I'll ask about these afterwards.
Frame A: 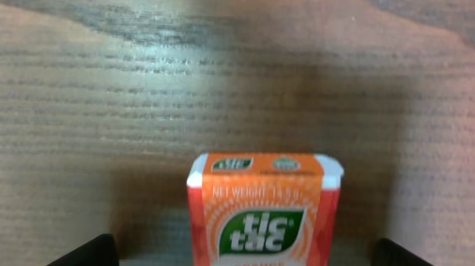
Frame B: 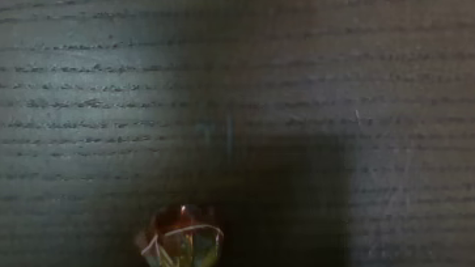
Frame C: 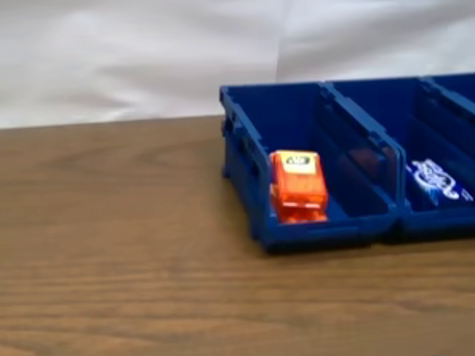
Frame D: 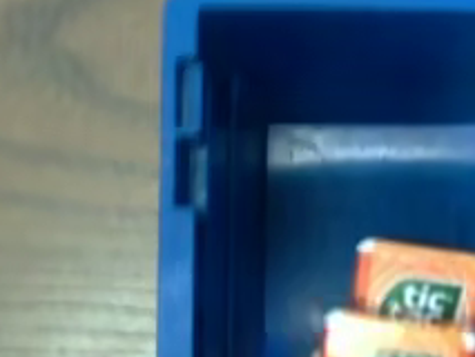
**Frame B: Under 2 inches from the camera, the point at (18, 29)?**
no

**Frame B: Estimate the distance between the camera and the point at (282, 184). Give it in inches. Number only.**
4.0

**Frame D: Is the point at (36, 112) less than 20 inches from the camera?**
yes

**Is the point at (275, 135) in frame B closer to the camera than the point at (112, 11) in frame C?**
yes

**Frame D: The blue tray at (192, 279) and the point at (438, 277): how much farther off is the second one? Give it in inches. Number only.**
1.4

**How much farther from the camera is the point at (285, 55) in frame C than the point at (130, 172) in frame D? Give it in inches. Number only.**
15.1

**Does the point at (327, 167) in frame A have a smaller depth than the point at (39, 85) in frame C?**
yes

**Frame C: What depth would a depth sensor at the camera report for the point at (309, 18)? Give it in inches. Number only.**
23.8

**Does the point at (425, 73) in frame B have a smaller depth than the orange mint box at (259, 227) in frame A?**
no

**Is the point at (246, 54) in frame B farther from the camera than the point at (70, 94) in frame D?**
no

